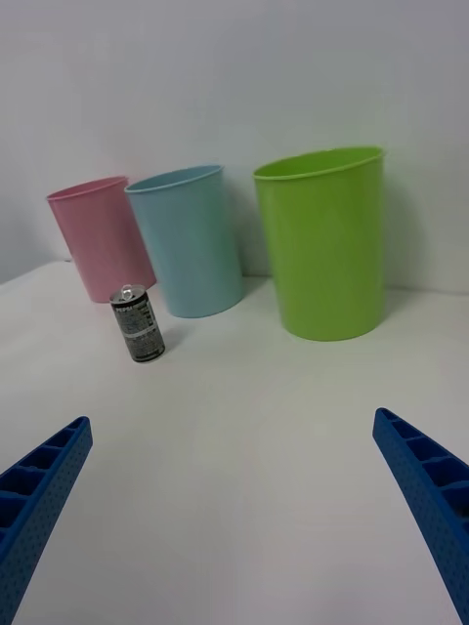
Q: Where in the image do you see a pink bin, and how far from the camera (in centimeters)? It may not be in the frame, in which case answer "n/a".
A: (97, 237), 72.7 cm
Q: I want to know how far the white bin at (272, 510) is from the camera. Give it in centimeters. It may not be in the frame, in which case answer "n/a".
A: n/a
Q: Of the two, the spot at pixel (214, 471) and the spot at pixel (115, 122), which one is farther back?
A: the spot at pixel (115, 122)
Q: How far off is the can at (136, 324) from whoever took this picture in centimeters? It may not be in the frame, in which case answer "n/a".
A: 53.5 cm
Q: In this picture, how far from the camera is the spot at pixel (446, 356) in centimeters?
A: 44.5 cm
Q: distance from camera to the light blue bin in centimeters? It may not be in the frame, in which case answer "n/a".
A: 59.3 cm
